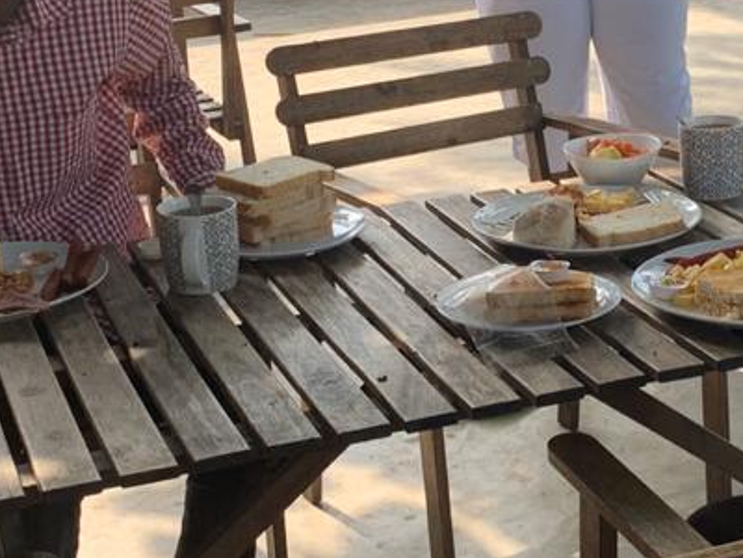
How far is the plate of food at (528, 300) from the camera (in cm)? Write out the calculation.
Opposite edges: (435, 301), (621, 300)
Real size ≈ 22.9 cm
Size in pixels = sqrt((621 - 435)^2 + (301 - 300)^2) = 186 px
Focal length ≈ 1760 px
Depth = focal length * real size / size in pixels = 1760 * 22.9 / 186 = 216.7 cm
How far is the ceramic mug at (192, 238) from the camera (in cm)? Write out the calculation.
Opposite edges: (197, 193), (197, 298)
Real size ≈ 13.9 cm
Size in pixels = 298 - 193 = 105 px
Depth = focal length * real size / size in pixels = 1760 * 13.9 / 105 = 233.0 cm
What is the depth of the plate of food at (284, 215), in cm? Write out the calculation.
Opposite edges: (236, 212), (363, 213)
Real size ≈ 18.0 cm
Size in pixels = sqrt((363 - 236)^2 + (213 - 212)^2) = 127 px
Depth = focal length * real size / size in pixels = 1760 * 18.0 / 127 = 249.4 cm
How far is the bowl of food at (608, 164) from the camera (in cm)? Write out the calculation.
Opposite edges: (565, 155), (660, 155)
Real size ≈ 14.7 cm
Size in pixels = 660 - 565 = 95 px
Depth = focal length * real size / size in pixels = 1760 * 14.7 / 95 = 272.3 cm
